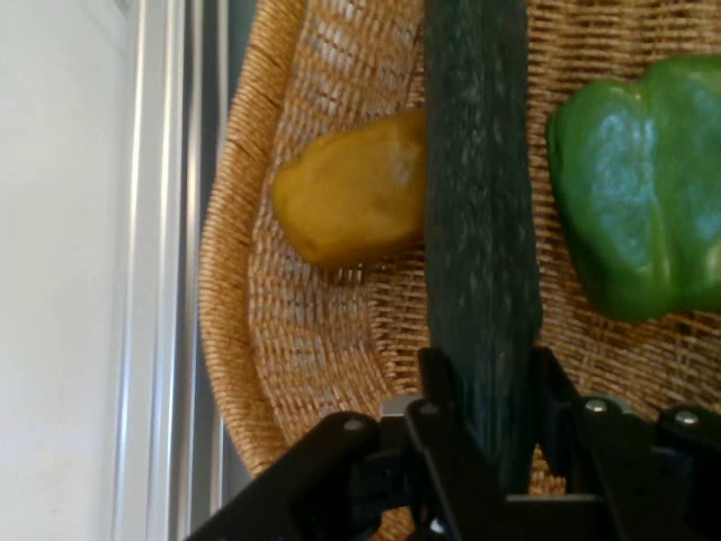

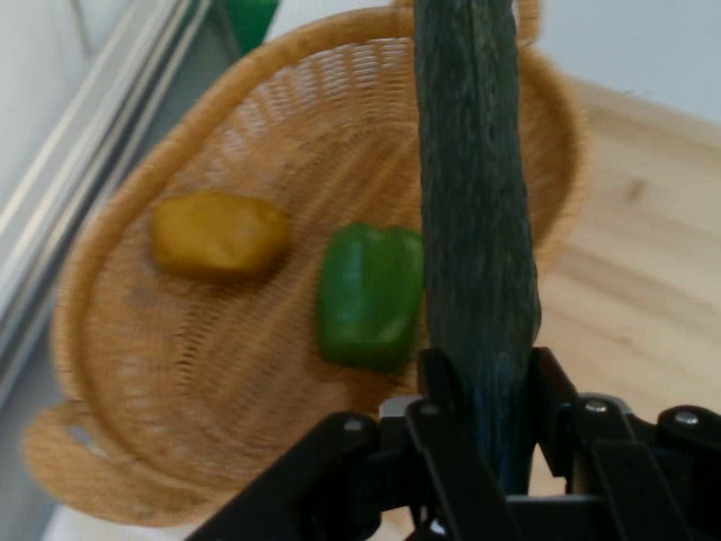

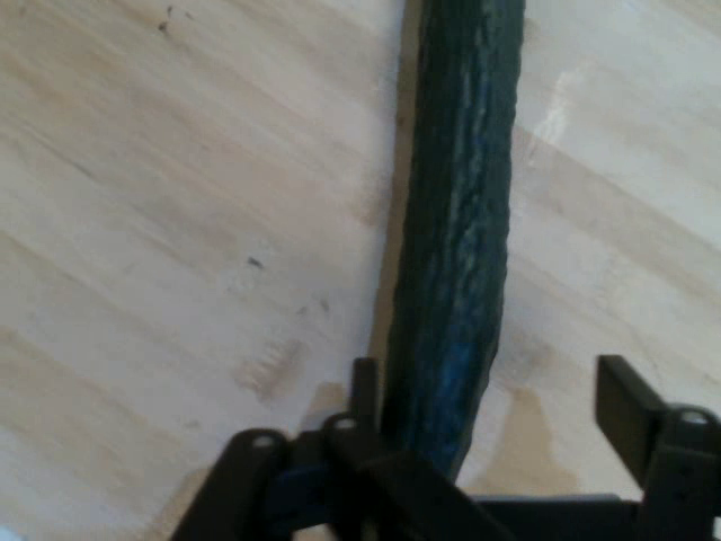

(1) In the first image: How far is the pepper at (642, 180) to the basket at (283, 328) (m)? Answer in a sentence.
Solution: The actual distance between the pepper at (642, 180) and the basket at (283, 328) is close to 0.170 meters.
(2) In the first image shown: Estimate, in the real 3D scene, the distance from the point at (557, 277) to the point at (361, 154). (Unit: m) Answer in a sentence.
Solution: Measured in 3D, the distance from the point at (557, 277) to the point at (361, 154) is 0.096 meters.
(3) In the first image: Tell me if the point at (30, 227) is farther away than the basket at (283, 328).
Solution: Yep
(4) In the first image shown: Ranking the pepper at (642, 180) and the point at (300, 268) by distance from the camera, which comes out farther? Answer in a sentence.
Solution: Of the two, the pepper at (642, 180) and the point at (300, 268), the farther is the point at (300, 268).
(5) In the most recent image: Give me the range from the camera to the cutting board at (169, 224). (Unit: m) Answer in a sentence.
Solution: From where the picture was taken, the cutting board at (169, 224) is about 0.233 meters away.
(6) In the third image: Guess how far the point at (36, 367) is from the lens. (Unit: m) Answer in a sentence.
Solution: Along the camera's viewing axis, the point at (36, 367) is 0.219 meters out.
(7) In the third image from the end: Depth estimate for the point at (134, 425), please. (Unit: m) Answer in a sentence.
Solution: Relative to the camera, the point at (134, 425) sits at a depth of 0.447 meters.
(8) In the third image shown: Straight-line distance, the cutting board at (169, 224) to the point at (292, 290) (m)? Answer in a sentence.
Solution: Going straight from the cutting board at (169, 224) to the point at (292, 290) covers 0.047 meters.
